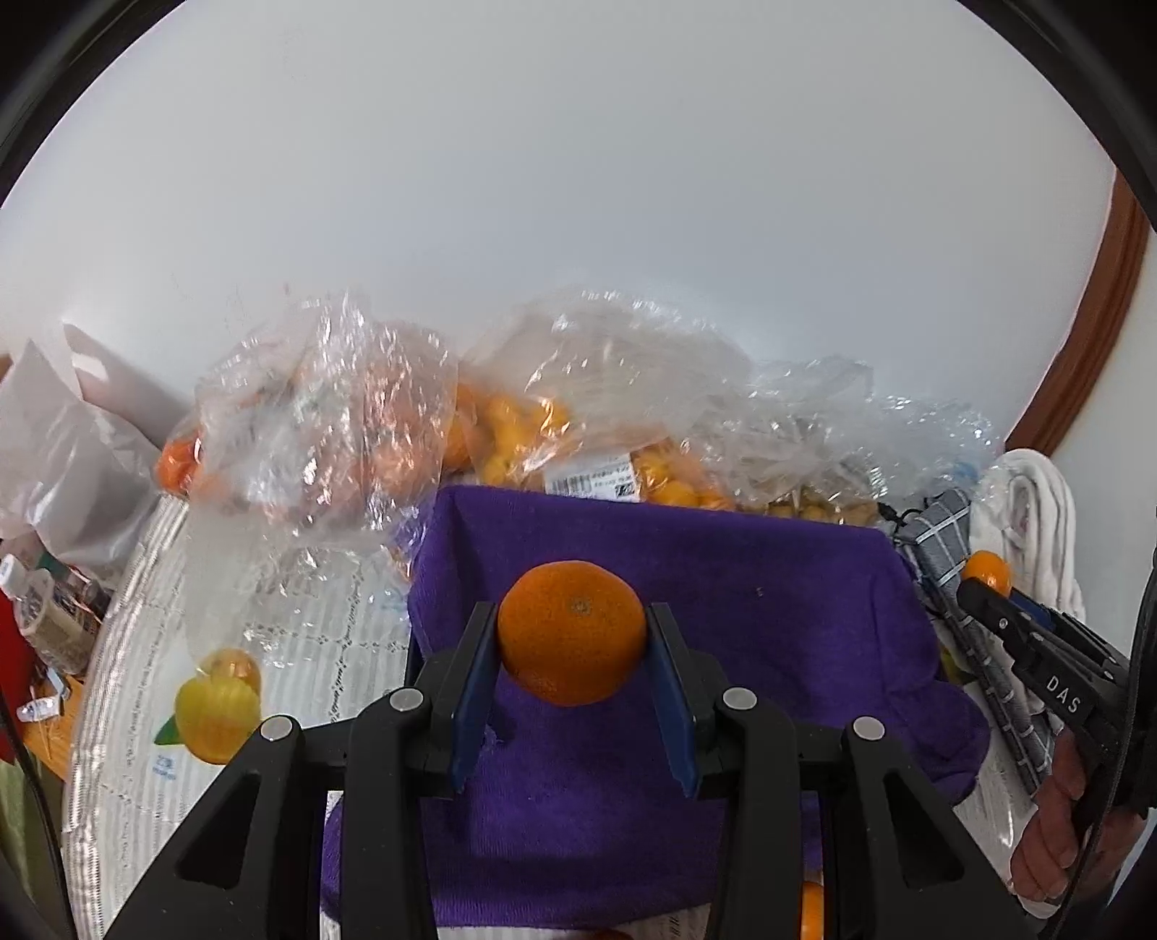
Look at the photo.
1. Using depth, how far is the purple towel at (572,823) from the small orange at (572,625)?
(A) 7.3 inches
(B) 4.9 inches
B
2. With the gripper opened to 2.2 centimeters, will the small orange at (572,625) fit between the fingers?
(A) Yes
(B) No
B
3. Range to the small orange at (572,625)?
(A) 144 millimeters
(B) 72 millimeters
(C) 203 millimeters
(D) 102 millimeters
D
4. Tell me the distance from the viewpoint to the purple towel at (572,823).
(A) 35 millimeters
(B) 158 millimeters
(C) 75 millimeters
B
